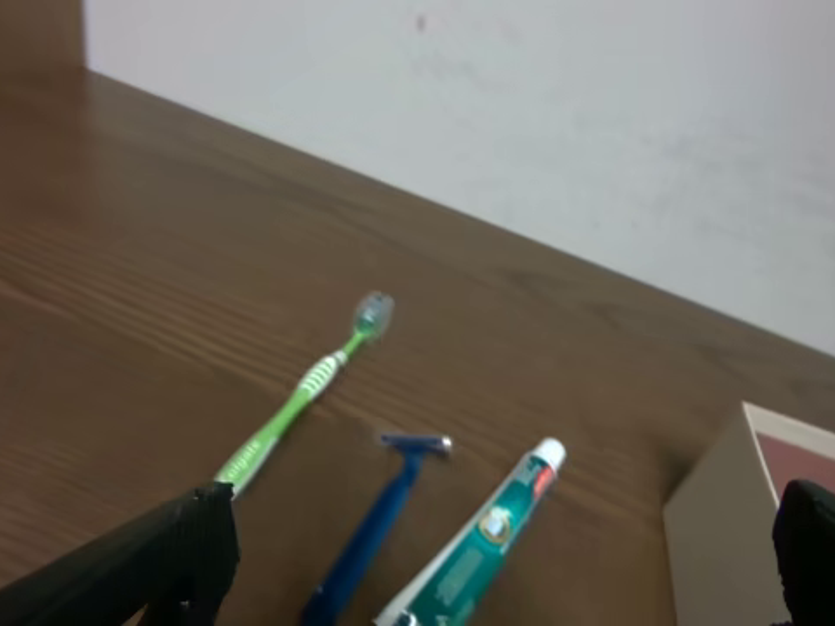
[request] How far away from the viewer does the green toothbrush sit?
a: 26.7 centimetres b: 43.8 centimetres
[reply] a
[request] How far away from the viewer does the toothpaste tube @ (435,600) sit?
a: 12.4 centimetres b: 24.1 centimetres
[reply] b
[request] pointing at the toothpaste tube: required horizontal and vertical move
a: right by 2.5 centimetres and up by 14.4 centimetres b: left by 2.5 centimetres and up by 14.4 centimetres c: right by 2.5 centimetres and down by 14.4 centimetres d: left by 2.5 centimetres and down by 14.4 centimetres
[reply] d
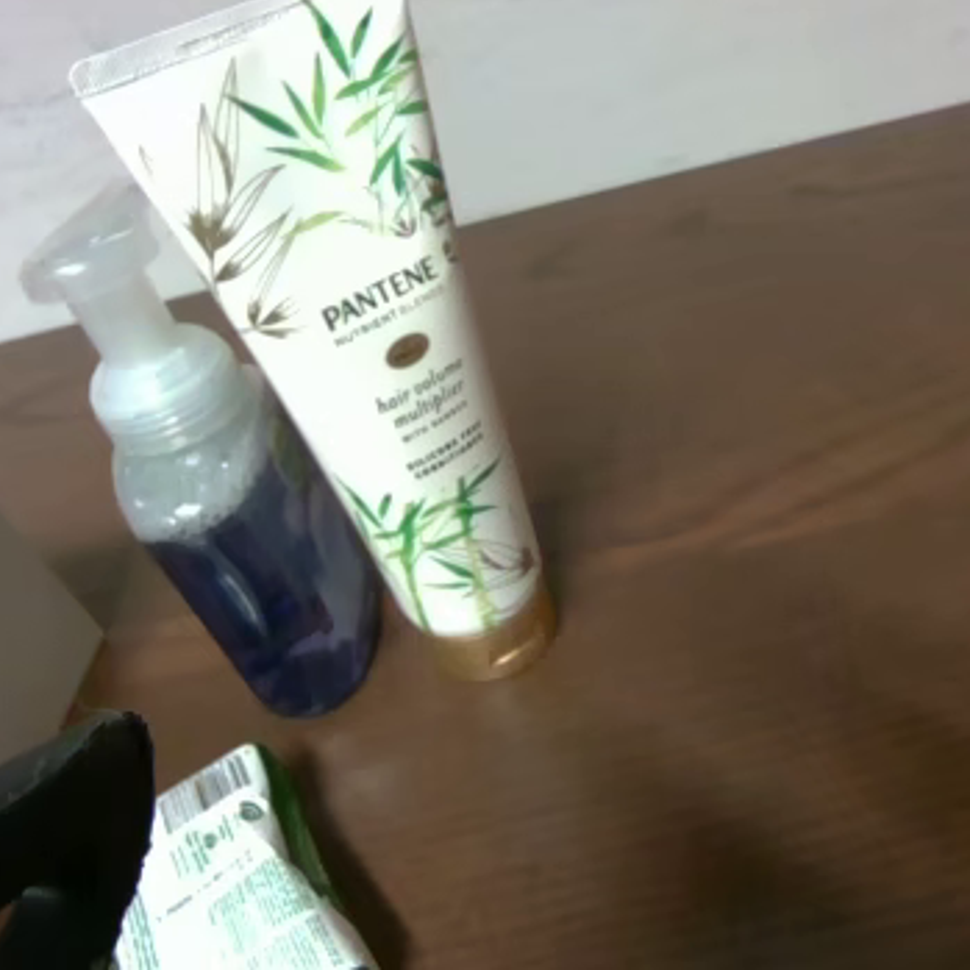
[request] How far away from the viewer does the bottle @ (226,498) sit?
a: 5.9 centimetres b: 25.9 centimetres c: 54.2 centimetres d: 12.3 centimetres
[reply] b
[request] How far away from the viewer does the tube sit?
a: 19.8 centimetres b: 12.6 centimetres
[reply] a
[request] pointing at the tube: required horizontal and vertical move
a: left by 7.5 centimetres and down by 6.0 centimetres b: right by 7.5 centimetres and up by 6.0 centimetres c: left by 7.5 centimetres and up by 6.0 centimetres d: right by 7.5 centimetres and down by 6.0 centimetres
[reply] c
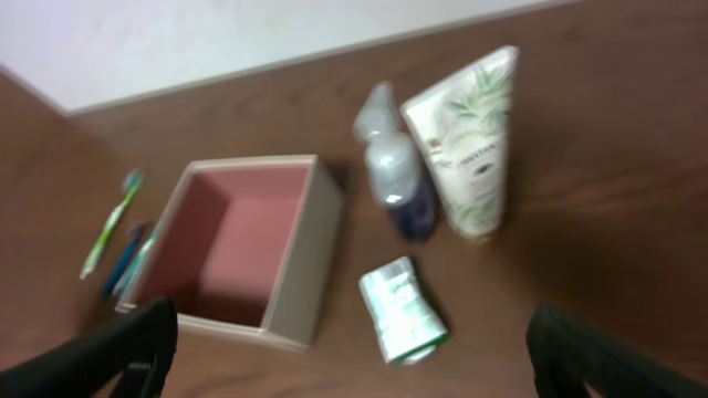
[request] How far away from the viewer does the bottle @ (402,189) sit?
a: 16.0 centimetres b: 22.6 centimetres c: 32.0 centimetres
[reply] c
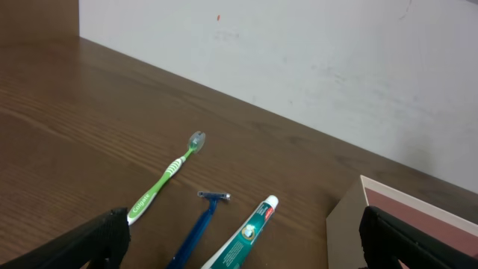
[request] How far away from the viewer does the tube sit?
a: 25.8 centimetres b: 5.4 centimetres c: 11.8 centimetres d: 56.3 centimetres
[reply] a
